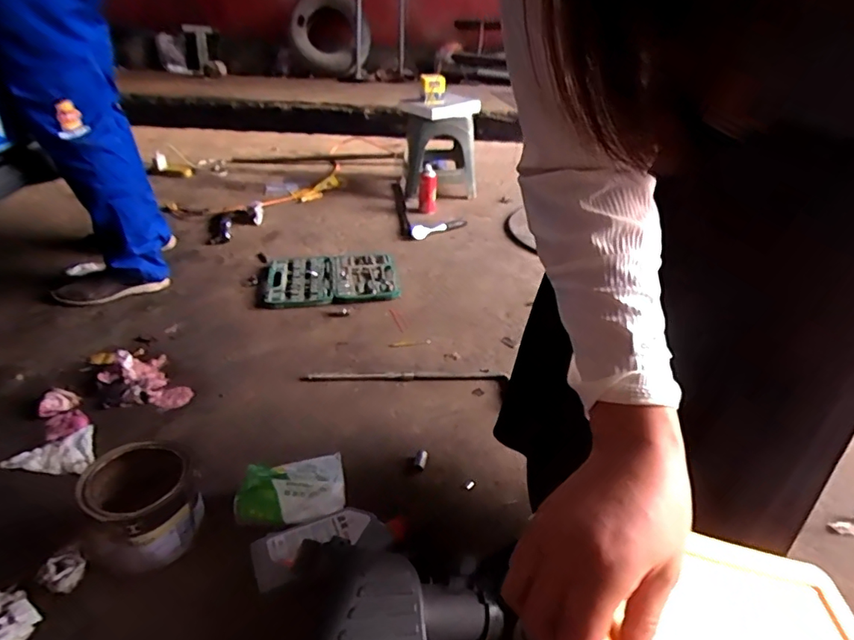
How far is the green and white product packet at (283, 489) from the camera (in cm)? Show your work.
Opposite edges: (233, 501), (344, 485)
True span ~ 19.6 cm
Span in the image = sqrt((344 - 233)**2 + (501 - 485)**2) = 112 px
Focal length ~ 510 px
Distance from the camera = focal length * true span / span in the image = 510 * 19.6 / 112 = 89.2 cm
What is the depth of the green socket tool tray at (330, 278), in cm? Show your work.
Opposite edges: (259, 285), (397, 275)
True span ~ 42.4 cm
Span in the image = sqrt((397 - 259)**2 + (285 - 275)**2) = 138 px
Distance from the camera = focal length * true span / span in the image = 510 * 42.4 / 138 = 156.7 cm
